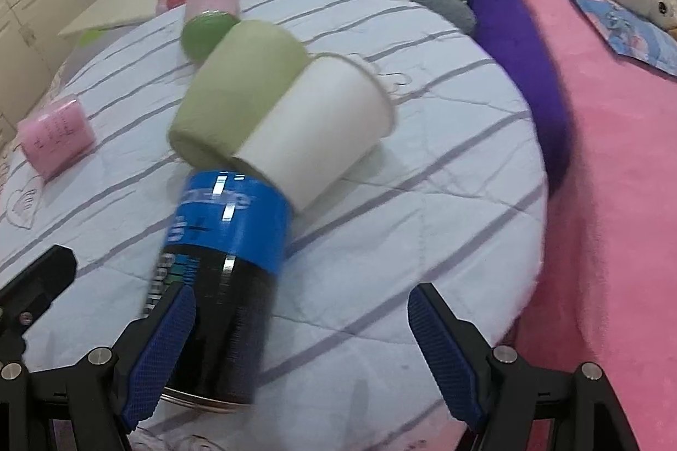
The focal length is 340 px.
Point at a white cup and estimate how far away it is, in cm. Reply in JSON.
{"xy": [334, 112], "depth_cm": 18.3}
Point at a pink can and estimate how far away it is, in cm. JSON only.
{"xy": [54, 137], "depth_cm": 24.4}
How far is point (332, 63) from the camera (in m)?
0.189
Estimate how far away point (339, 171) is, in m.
0.198
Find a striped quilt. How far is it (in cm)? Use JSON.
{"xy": [444, 204], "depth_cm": 20.3}
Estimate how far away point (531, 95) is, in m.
0.447
